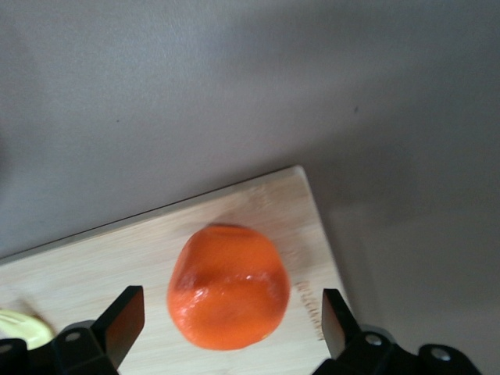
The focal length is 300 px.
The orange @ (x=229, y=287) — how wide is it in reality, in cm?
7.1 centimeters
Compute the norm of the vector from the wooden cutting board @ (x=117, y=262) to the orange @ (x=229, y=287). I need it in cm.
11.4 centimeters
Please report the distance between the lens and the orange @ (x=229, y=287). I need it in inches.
6.3 inches
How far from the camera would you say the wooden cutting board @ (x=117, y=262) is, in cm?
23.0 centimeters
